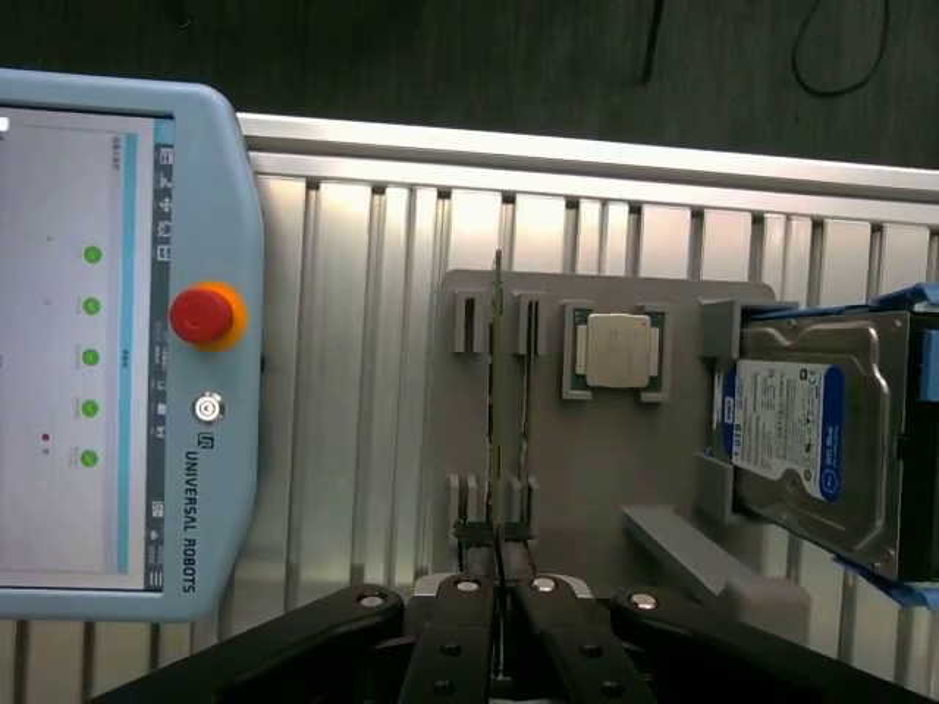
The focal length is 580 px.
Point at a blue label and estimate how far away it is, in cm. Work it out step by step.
Position in the image: (832, 404)
Endpoints: (829, 500), (835, 367)
Span in pixels = sqrt((835 - 829)^2 + (500 - 367)^2) = 133 px
Real span ≈ 5.7 cm
Depth = focal length * real span / span in pixels = 580 * 5.7 / 133 = 24.9 cm
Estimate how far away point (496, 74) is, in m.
1.21
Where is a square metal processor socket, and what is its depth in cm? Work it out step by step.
Position in the image: (618, 336)
Endpoints: (617, 388), (619, 314)
Span in pixels = sqrt((619 - 617)^2 + (388 - 314)^2) = 74 px
Real span ≈ 4.3 cm
Depth = focal length * real span / span in pixels = 580 * 4.3 / 74 = 33.7 cm
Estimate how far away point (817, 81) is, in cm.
126.1
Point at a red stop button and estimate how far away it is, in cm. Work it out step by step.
Position in the image: (200, 311)
Endpoints: (201, 288), (201, 343)
Span in pixels = 343 - 288 = 55 px
Real span ≈ 2.8 cm
Depth = focal length * real span / span in pixels = 580 * 2.8 / 55 = 29.5 cm
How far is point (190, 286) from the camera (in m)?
0.31
